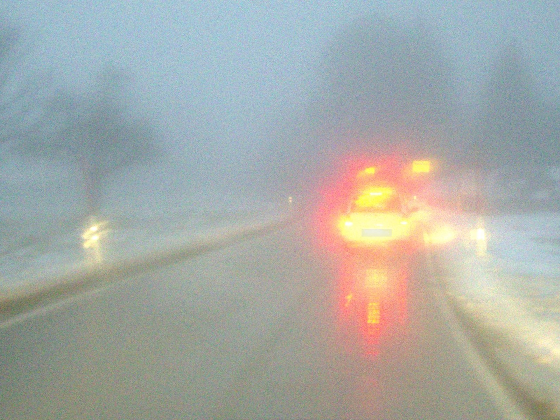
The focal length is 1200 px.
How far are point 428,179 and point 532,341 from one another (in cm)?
5159

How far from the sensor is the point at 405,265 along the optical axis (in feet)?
86.7

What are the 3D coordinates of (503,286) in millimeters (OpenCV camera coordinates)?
(3061, 1039, 16417)

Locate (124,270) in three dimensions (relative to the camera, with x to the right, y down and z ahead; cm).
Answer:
(-275, 106, 2115)

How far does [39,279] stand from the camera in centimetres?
1847

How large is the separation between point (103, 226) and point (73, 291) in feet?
14.3

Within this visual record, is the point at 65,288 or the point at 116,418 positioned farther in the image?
the point at 65,288

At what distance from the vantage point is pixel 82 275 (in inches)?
747

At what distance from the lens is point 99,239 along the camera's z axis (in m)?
21.1

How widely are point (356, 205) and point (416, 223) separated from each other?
1.37 meters

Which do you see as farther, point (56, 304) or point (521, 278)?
point (521, 278)

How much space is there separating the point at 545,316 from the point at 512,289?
2542mm

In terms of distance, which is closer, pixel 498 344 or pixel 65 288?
pixel 498 344

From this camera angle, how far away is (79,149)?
2098cm

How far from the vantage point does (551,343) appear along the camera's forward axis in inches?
471

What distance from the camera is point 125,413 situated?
8115mm

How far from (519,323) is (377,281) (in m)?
12.7

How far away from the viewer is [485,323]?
14.0 m

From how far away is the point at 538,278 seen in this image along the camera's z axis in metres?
17.2

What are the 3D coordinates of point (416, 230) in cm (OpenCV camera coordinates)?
(300, 45, 2636)

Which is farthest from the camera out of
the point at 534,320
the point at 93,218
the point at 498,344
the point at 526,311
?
the point at 93,218

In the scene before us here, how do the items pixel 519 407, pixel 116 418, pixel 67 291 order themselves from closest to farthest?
pixel 116 418, pixel 519 407, pixel 67 291

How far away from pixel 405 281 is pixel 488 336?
44.1 ft
